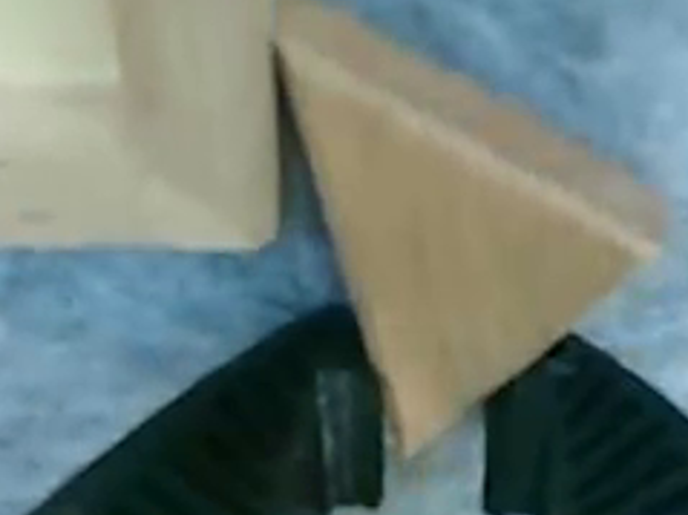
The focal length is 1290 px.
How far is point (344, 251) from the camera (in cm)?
9.6
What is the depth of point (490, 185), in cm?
9.2
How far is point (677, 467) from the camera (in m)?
0.100
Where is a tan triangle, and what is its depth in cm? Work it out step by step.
Pixel: (467, 222)
Opposite edges: (329, 225), (580, 143)
Size in pixels = √((580 − 329)² + (225 − 143)²) = 264 px
Real size ≈ 2.0 cm
Distance from the camera = focal length × real size ÷ size in pixels = 1290 × 2.0 ÷ 264 = 9.8 cm
